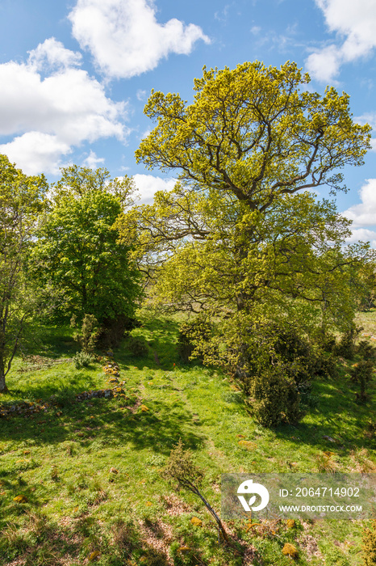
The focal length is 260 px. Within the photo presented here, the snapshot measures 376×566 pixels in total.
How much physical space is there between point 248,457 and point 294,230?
1119 centimetres

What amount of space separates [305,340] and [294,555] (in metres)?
9.85

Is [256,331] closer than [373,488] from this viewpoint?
No

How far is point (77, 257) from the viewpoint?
21000 millimetres

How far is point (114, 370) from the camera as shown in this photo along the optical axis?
16969mm

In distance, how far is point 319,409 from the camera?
14.0 m

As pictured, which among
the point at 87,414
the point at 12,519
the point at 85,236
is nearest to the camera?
the point at 12,519

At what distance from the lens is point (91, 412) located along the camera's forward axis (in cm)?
1234

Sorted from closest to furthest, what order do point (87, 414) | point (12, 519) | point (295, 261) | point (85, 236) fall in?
point (12, 519)
point (87, 414)
point (295, 261)
point (85, 236)

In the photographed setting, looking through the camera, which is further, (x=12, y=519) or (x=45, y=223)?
(x=45, y=223)

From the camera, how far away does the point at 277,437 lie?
448 inches

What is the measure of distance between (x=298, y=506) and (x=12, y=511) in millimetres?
8039

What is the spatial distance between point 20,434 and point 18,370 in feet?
18.8

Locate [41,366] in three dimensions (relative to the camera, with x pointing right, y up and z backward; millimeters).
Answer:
(-8336, -4753, -15016)

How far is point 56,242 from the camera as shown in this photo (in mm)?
20656

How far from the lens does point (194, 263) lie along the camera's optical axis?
14.8 metres

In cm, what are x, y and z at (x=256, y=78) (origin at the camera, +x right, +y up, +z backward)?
(331, 981, -1265)

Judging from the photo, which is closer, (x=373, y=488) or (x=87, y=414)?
(x=373, y=488)

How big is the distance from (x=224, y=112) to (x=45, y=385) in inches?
671

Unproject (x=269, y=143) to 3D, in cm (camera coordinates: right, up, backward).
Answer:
(443, 760, -1440)

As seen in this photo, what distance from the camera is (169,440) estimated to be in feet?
35.2

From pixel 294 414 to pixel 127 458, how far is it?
25.3 ft

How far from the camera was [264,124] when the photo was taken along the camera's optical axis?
14883mm
